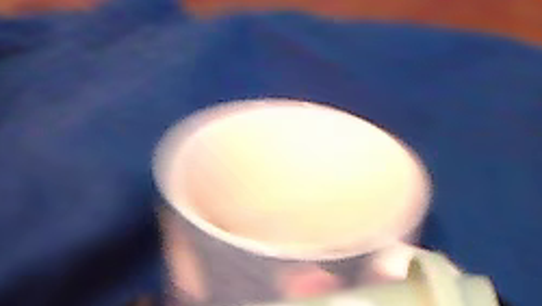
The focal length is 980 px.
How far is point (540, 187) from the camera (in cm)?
42.9
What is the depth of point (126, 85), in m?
0.404
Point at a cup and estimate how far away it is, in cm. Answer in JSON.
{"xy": [291, 198], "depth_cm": 34.3}
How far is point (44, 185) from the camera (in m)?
0.348
